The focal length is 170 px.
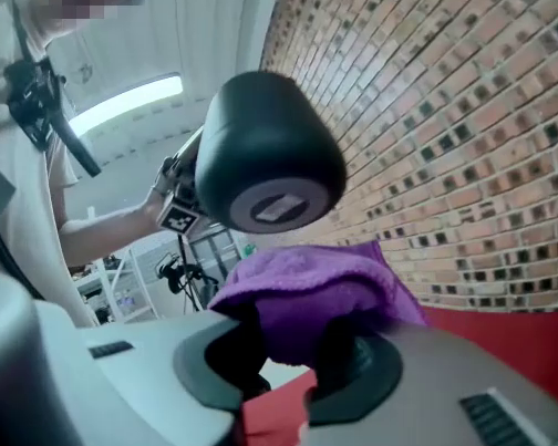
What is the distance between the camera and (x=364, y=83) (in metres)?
0.483

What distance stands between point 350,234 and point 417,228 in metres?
0.441

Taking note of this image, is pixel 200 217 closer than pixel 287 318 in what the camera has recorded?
No

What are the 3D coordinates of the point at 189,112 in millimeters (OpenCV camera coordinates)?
(-1118, -1337, 1682)

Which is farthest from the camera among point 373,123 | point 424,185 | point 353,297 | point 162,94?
point 162,94

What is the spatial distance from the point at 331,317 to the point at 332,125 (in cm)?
89.4

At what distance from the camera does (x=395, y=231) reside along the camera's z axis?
2.175ft

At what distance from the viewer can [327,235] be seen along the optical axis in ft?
4.021

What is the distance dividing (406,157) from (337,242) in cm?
76.1

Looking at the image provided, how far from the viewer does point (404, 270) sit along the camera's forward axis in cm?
68.0

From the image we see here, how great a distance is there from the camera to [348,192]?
0.849 meters

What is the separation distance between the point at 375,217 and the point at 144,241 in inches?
127.85

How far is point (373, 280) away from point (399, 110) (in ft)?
2.176

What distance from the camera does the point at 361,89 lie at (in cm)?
51.1

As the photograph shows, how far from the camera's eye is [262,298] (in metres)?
0.090

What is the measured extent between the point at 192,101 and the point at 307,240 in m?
2.041

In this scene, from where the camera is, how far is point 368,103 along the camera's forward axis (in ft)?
1.708

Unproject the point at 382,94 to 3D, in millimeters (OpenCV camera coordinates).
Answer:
(380, -474, 450)

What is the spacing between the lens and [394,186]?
1.916ft

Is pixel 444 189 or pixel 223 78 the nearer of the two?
pixel 444 189

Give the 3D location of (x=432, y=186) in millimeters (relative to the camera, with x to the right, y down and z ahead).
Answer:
(534, -121, 441)

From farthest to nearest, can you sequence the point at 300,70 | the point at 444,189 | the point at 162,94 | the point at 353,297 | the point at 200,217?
the point at 162,94, the point at 300,70, the point at 444,189, the point at 200,217, the point at 353,297

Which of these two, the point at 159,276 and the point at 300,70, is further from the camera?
the point at 300,70
